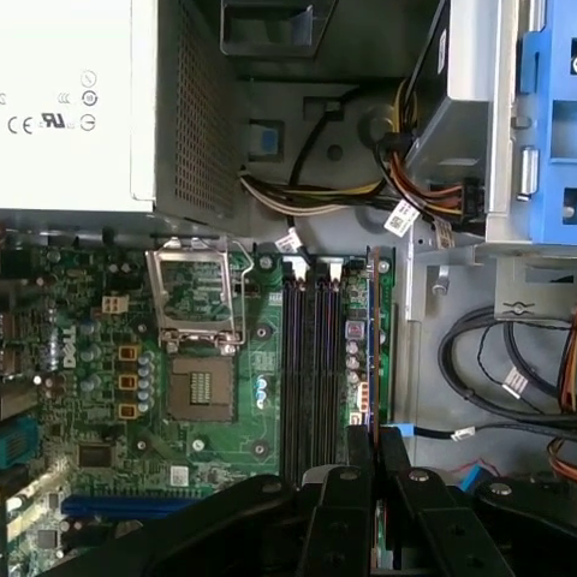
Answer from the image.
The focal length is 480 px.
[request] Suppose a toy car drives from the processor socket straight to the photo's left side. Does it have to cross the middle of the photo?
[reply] no
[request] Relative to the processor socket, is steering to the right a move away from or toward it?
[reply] away from
